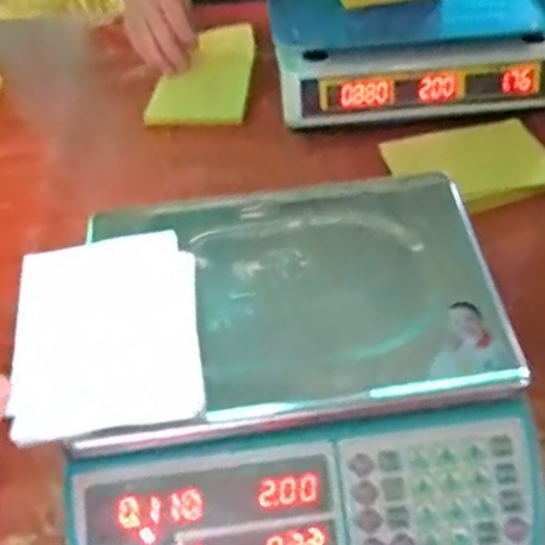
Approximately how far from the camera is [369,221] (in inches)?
23.76

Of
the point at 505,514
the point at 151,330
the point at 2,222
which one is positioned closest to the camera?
the point at 505,514

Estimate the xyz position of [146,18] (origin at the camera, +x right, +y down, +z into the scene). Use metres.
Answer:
(-0.148, -0.299, 0.952)

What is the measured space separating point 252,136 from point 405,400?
0.446 metres

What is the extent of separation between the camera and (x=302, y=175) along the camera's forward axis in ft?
2.704

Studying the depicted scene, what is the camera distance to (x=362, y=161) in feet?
2.713

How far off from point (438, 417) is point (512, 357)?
6.3 cm

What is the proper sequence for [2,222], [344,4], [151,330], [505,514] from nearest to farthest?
[505,514], [151,330], [2,222], [344,4]

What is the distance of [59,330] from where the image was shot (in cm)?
54.0

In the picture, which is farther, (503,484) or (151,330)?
(151,330)

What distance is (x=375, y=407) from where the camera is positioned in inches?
19.31

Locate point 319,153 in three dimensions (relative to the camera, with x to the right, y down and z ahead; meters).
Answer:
(0.051, -0.128, 0.840)

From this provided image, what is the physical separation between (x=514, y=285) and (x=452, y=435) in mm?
207

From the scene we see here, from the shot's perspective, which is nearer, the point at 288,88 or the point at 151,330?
the point at 151,330

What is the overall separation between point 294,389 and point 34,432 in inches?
6.23

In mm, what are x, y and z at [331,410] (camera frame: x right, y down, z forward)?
(37, 87, 490)

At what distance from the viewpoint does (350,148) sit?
83.9 centimetres

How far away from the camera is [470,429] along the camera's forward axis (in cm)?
48.4

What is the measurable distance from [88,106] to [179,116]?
0.108m

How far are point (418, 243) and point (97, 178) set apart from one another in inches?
15.70

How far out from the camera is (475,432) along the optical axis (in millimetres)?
483

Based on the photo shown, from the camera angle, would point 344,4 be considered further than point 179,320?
Yes

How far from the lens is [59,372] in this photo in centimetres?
51.4
